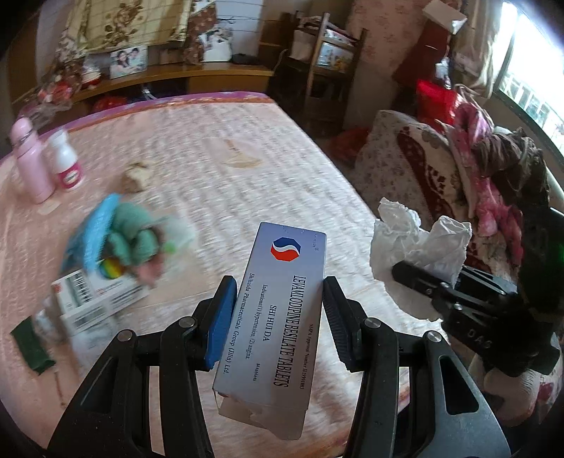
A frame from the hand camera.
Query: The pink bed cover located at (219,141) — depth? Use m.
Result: It's roughly 0.400 m from the lens.
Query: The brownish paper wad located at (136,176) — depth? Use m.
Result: It's roughly 0.250 m from the lens.
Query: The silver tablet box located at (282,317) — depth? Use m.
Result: It's roughly 0.100 m from the lens.
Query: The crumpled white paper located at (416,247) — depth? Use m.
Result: It's roughly 0.148 m from the lens.
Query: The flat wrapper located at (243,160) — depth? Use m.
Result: It's roughly 0.374 m from the lens.
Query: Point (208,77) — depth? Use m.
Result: It's roughly 1.027 m from the lens.
